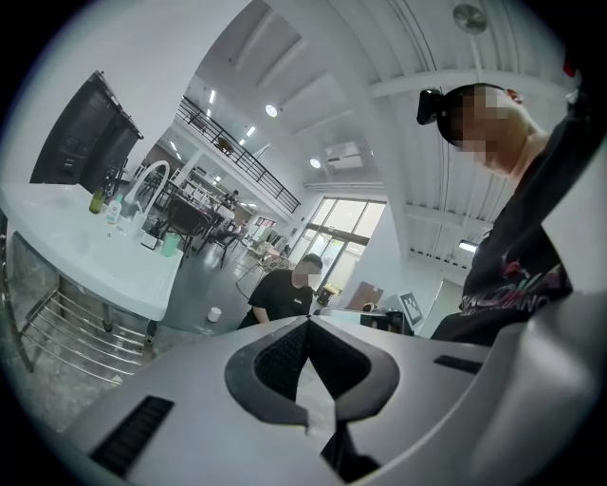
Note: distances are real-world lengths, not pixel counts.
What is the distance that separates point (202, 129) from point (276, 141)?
294.7cm

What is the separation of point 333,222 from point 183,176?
5833mm

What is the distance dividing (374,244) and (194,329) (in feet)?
14.581

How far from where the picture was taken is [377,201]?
482.0 cm

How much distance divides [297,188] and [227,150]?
11.553 ft

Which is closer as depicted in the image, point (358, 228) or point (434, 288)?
point (434, 288)

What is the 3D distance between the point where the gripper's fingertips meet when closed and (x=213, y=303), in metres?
1.600

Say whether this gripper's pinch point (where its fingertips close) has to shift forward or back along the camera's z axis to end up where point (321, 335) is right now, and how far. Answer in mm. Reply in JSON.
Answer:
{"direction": "back", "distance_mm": 24}

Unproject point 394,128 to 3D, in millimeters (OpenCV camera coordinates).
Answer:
(988, -1282, 1188)

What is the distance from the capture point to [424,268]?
2.979 m

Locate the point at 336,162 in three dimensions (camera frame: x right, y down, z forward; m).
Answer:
(1.183, -3.095, 5.001)

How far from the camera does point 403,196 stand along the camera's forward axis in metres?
1.996

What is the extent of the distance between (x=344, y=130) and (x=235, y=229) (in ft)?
14.264

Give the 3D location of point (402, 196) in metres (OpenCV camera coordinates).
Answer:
(1.565, -0.751, 1.992)

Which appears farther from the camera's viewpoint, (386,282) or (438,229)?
(386,282)

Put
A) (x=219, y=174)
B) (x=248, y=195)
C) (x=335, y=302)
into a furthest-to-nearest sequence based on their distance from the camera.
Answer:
(x=248, y=195) → (x=219, y=174) → (x=335, y=302)

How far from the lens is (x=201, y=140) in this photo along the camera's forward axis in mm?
3793

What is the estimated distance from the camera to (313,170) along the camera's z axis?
20.594ft

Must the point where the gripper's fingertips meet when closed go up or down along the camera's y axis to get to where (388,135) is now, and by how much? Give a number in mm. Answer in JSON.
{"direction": "up", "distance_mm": 1278}

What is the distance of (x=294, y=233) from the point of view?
6470 mm

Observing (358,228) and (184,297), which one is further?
(358,228)

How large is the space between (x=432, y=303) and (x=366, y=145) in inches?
186.34

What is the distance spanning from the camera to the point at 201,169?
14.411ft

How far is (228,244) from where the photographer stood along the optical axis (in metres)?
2.290

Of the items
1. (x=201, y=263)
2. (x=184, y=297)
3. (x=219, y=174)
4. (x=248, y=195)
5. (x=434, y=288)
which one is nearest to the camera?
(x=184, y=297)

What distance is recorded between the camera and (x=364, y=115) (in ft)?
3.647

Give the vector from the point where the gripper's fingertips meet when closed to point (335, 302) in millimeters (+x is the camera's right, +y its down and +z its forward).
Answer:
(891, 1711, 3967)
